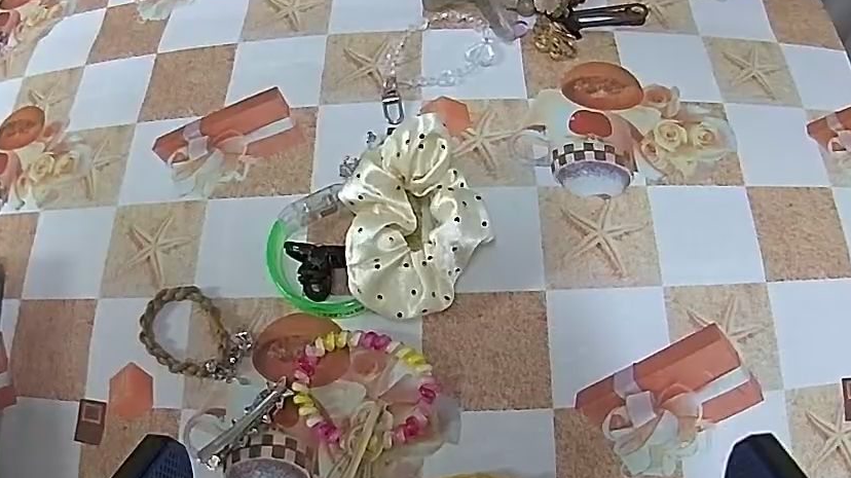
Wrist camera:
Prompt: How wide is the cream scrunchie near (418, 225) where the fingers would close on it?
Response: It measures about 6.9 centimetres.

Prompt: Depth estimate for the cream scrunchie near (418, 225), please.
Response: Its depth is about 32.5 centimetres.

